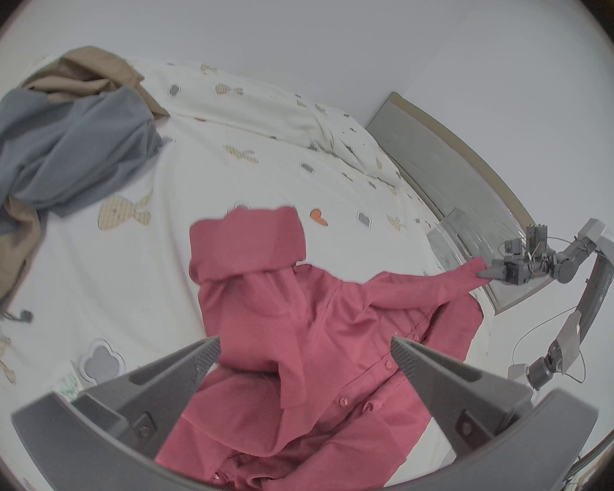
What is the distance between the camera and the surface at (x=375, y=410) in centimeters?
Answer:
14.8cm.
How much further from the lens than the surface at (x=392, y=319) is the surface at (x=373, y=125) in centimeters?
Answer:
93.1cm.
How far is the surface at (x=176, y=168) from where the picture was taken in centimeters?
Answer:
23.7cm.
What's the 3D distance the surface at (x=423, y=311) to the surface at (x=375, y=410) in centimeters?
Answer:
24.1cm.
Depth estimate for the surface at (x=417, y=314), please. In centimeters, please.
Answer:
30.7cm.
